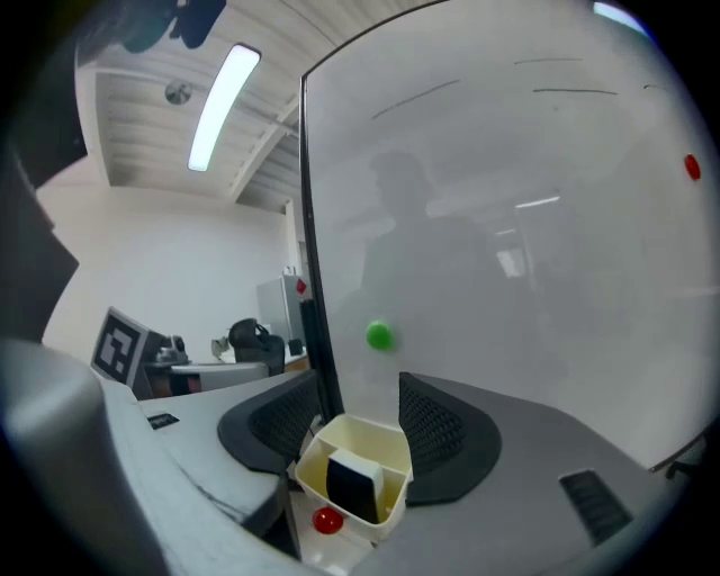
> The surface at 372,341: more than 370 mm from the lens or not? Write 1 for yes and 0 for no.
0
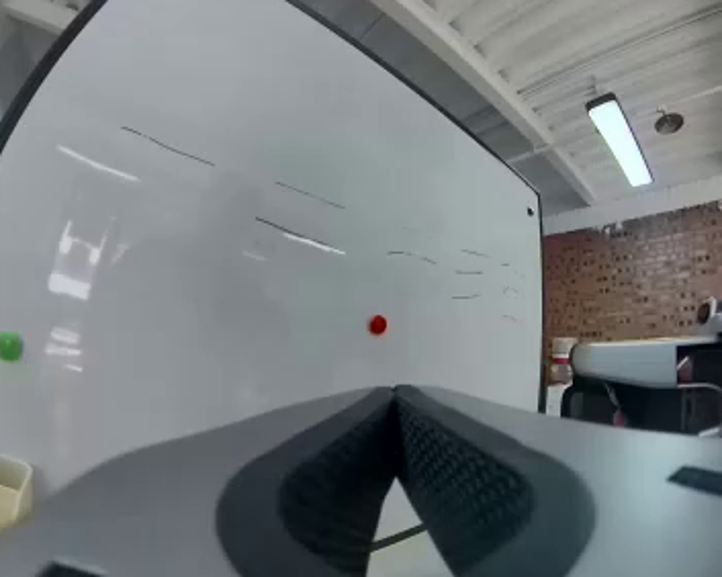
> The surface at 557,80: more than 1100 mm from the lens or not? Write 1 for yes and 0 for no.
1
